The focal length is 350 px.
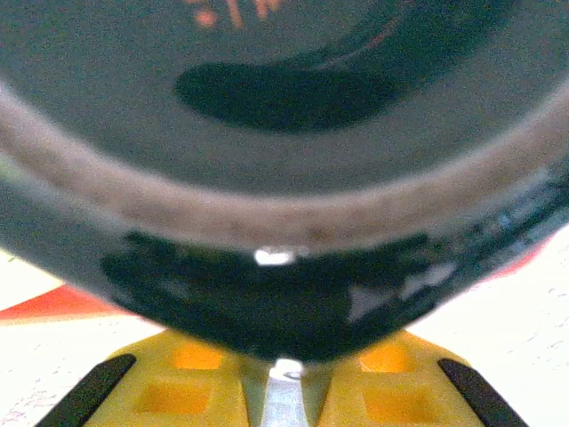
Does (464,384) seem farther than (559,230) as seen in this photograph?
No

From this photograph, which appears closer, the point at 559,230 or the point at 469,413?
the point at 469,413

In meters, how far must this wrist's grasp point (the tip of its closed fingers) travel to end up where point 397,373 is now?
0.041

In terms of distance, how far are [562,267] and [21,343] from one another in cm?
21.8

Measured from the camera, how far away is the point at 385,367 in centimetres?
6.7

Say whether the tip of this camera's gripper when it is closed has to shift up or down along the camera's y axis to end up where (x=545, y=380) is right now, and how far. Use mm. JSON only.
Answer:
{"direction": "down", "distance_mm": 43}

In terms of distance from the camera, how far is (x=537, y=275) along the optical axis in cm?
14.8

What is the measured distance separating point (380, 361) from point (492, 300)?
10.3 centimetres

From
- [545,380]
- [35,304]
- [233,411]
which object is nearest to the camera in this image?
[233,411]

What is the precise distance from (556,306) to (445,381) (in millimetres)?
129

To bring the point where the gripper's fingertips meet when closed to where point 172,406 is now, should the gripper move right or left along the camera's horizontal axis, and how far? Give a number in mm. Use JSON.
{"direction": "left", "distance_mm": 20}

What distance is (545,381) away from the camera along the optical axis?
149mm

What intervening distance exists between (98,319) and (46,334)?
0.019 meters

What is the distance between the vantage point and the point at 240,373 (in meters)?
0.061

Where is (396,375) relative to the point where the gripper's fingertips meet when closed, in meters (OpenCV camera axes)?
(0.018, -0.002, -0.037)

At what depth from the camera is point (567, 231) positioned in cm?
14.9

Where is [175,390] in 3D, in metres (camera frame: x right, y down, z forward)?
(-0.018, 0.030, 0.058)

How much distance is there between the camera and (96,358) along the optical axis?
0.419ft

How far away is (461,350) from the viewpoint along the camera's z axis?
0.473 ft

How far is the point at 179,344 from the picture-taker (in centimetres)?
6.8

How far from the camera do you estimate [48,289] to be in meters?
0.117

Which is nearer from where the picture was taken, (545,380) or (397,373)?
(397,373)

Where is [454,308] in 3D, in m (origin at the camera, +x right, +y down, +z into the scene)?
(0.071, 0.040, 0.143)

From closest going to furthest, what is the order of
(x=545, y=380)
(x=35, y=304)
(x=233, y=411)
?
(x=233, y=411)
(x=35, y=304)
(x=545, y=380)

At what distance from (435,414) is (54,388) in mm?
135

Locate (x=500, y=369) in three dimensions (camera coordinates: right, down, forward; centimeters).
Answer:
(9.2, 6.7, 14.6)

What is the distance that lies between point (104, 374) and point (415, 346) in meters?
0.057
